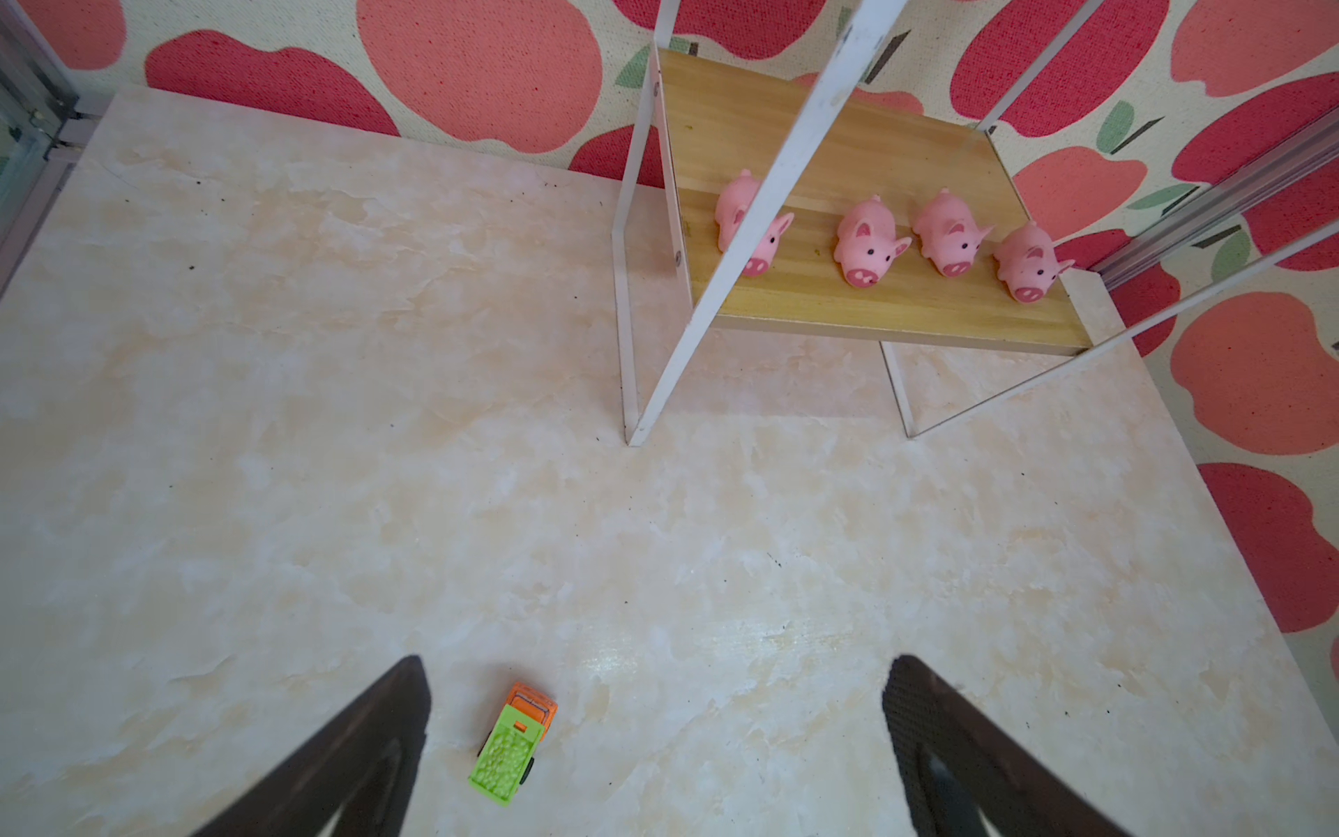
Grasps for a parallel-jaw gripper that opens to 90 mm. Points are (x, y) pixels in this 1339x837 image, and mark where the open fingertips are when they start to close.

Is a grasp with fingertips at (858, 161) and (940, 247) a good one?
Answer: No

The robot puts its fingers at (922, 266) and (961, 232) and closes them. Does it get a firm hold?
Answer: Yes

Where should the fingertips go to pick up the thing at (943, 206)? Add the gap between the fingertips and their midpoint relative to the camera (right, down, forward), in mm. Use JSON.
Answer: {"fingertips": [[896, 201], [981, 290]], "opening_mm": 75, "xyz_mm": [178, -97, 300]}

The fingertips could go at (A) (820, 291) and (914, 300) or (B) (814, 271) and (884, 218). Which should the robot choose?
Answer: B

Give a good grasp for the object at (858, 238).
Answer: [[803, 221], [914, 289]]

